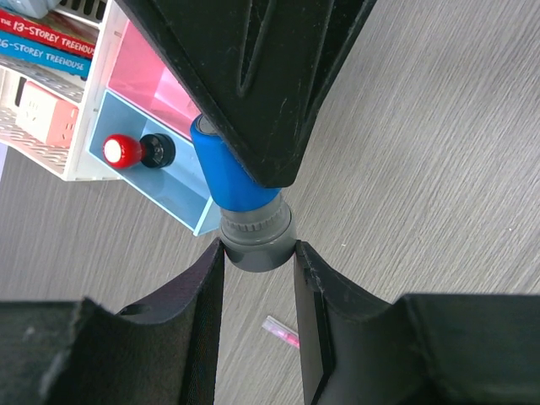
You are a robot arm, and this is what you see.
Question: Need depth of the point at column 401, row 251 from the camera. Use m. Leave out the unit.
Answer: 0.317

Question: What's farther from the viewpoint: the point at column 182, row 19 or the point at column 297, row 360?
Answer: point at column 297, row 360

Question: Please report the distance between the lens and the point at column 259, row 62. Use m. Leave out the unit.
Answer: 0.082

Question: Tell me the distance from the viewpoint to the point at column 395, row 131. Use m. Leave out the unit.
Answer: 0.309

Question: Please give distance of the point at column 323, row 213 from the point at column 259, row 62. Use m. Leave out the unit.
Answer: 0.269

